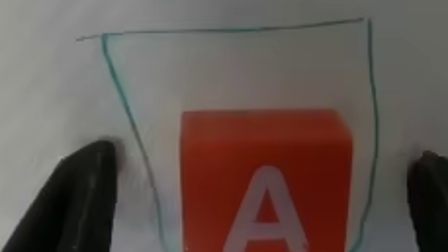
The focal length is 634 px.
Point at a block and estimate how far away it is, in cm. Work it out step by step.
Location: (265, 196)
Endpoints: (182, 195), (349, 195)
Size in pixels = 349 − 182 = 167 px
Real size ≈ 2.9 cm
Depth = focal length × real size ÷ size in pixels = 634 × 2.9 ÷ 167 = 11.0 cm
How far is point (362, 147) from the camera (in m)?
0.12
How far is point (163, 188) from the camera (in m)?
0.12
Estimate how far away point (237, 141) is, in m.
0.11
